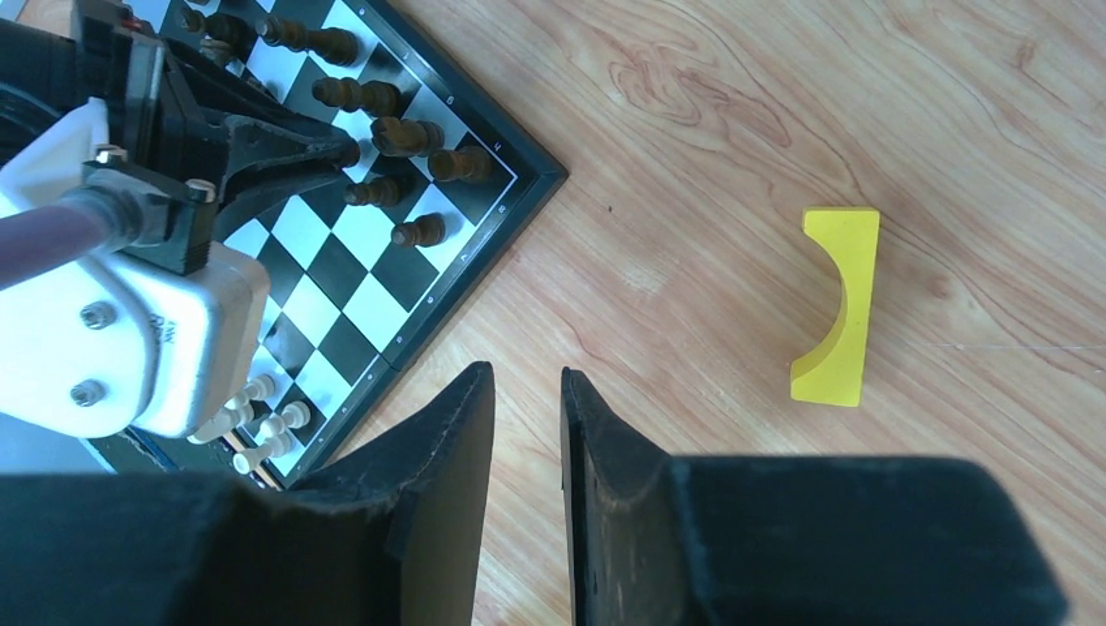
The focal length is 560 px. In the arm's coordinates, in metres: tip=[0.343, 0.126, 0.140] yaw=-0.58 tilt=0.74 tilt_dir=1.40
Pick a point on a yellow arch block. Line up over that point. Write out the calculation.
Yellow arch block: pixel (843, 227)
Where the gripper would land: (630, 294)
Gap right in the image ~ 0.084 m
Gap up in the image ~ 0.034 m
Image right, in the arm's axes = (cos(yaw), sin(yaw)) = (cos(-0.58), sin(-0.58)) = (0.836, -0.548)
Image up, in the arm's axes = (-sin(yaw), cos(yaw)) = (0.548, 0.836)
Move = gap right * image right + gap up * image up = 0.084 * (0.836, -0.548) + 0.034 * (0.548, 0.836) = (0.089, -0.018) m
Target = tip + move = (0.343, 0.126) + (0.089, -0.018) = (0.432, 0.108) m
Length of the move = sqrt(0.089**2 + (-0.018)**2) = 0.091 m
Lined up already (within 0.02 m)? 0.091 >= 0.02, so no
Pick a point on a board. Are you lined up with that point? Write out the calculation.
Board: pixel (367, 296)
Where the gripper would land: (630, 294)
Gap right in the image ~ -0.142 m
Gap up in the image ~ -0.007 m
Image right, in the arm's axes = (cos(yaw), sin(yaw)) = (cos(-0.58), sin(-0.58)) = (0.836, -0.548)
Image up, in the arm's axes = (-sin(yaw), cos(yaw)) = (0.548, 0.836)
Move = gap right * image right + gap up * image up = -0.142 * (0.836, -0.548) + (-0.007) * (0.548, 0.836) = (-0.123, 0.072) m
Target = tip + move = (0.343, 0.126) + (-0.123, 0.072) = (0.220, 0.198) m
Length of the move = sqrt((-0.123)**2 + 0.072**2) = 0.143 m
Lined up (within 0.02 m)? 0.143 >= 0.02, so no
